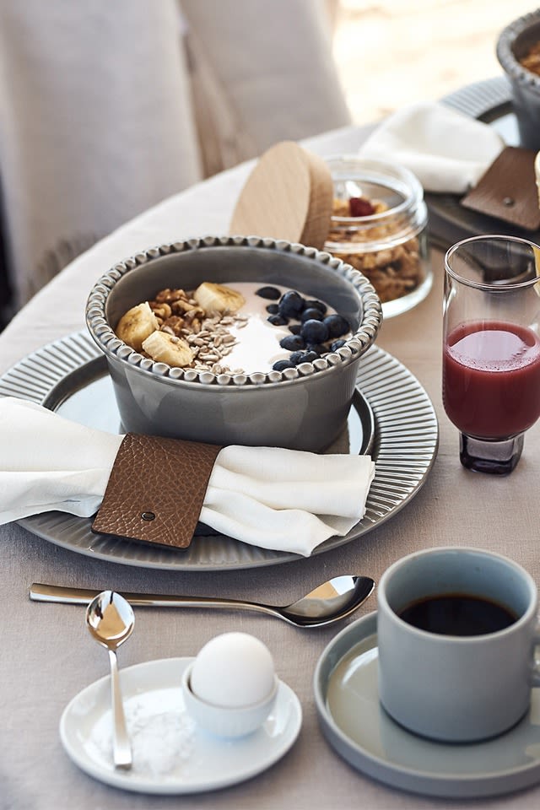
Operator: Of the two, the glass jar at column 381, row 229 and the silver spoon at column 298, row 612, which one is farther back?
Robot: glass jar
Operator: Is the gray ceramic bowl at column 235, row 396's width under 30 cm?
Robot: Yes
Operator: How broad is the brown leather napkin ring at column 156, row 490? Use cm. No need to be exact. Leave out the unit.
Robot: 7
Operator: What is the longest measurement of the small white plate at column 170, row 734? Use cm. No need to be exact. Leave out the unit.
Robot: 12
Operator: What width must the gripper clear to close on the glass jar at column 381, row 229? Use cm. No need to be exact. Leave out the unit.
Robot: 9
